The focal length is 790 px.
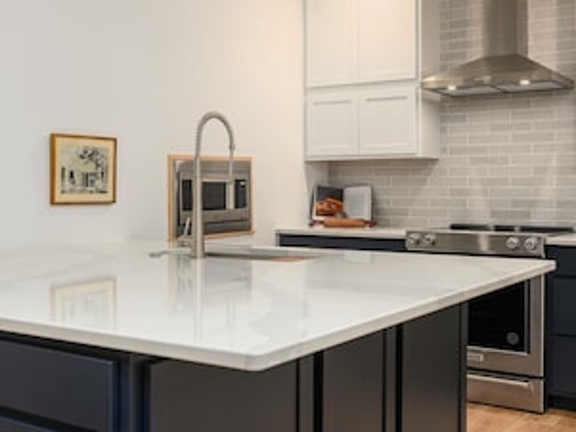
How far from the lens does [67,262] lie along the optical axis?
2.54 metres

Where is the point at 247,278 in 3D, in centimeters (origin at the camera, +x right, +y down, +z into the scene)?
(-11, 17, 213)

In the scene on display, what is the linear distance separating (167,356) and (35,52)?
2.27 metres

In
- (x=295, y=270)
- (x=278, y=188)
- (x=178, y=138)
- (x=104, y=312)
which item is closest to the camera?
(x=104, y=312)

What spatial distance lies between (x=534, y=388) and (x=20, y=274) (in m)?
2.64

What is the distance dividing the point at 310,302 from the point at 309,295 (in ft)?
0.37

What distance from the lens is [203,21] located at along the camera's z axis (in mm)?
4069

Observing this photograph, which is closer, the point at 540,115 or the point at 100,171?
the point at 100,171

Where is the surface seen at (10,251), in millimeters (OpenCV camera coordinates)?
(-1051, 133, 2983)

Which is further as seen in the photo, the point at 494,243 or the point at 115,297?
the point at 494,243

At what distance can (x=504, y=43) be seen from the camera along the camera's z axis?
4.34 metres

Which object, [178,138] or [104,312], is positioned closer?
[104,312]

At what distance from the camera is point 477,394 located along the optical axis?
403 centimetres

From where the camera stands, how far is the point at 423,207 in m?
4.84

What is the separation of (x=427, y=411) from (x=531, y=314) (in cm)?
170

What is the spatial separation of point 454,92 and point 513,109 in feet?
1.16

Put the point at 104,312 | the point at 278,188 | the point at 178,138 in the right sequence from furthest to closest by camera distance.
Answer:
1. the point at 278,188
2. the point at 178,138
3. the point at 104,312

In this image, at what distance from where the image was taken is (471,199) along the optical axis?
467 centimetres

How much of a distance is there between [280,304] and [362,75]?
3.20 meters

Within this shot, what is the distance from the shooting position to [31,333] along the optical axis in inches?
56.4

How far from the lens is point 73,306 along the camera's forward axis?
1.60 metres

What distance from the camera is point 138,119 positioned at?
3694mm

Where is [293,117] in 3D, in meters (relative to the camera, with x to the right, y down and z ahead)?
(0.03, -0.60, 4.80)
